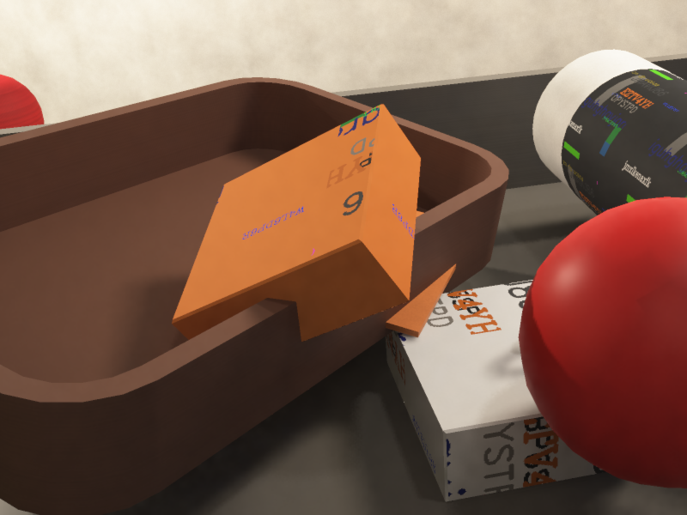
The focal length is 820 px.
Prompt: What's the camera's distance to the tray near 127,269?
Response: 33.8 centimeters.

Prompt: Please report the distance between the lens and the box near 313,232.
Response: 25.9 centimeters.

Prompt: Which would the camera see as farther away: the surface at 452,354 or the surface at 607,192?
Response: The surface at 607,192.

Prompt: Depth estimate for the surface at 236,418, please.
Response: 25.8 centimeters.

Prompt: Estimate depth: the surface at 330,60.
Response: 97.8 centimeters.

